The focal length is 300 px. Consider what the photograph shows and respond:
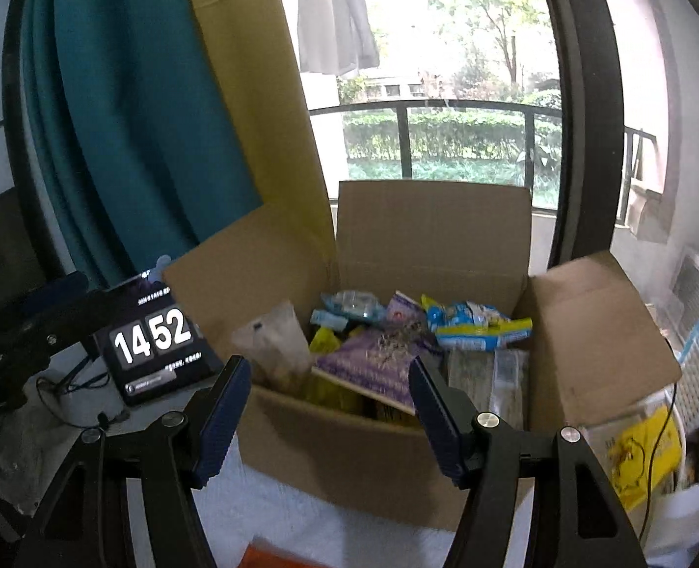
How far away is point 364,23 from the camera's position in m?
0.72

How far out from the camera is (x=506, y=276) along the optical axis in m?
0.37

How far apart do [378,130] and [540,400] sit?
68.72 inches

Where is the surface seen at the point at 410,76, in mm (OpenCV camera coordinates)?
(367, -1178, 1405)

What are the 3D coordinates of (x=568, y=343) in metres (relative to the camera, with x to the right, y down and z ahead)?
(0.208, 0.056, 0.227)

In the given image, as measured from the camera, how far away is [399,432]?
0.620 ft

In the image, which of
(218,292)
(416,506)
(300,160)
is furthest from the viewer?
(300,160)

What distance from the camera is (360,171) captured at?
181.2cm

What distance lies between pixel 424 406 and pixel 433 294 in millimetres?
327

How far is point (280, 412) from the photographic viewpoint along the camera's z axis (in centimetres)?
22.1

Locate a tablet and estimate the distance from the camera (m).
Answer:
[157, 347], 0.366 m

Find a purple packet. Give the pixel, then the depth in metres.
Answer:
(368,366), 0.265 metres

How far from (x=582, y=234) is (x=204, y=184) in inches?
19.57

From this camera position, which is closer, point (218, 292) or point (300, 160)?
point (218, 292)

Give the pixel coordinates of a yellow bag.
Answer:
(638,450)

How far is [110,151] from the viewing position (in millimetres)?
292

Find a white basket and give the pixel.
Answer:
[697,381]

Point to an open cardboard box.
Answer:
(349,455)

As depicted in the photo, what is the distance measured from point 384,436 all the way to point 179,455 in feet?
0.53

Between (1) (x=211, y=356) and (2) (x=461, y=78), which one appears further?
(2) (x=461, y=78)

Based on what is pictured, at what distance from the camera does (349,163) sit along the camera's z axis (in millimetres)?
1792

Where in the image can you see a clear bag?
(275, 347)

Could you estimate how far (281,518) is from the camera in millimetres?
235
